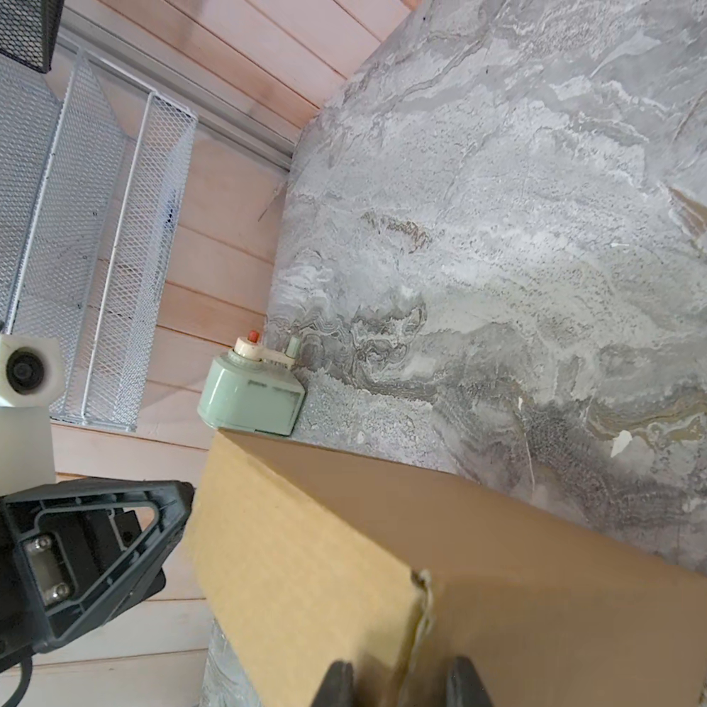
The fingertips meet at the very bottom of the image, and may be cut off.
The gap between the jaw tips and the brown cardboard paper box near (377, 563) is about 0.023 m.
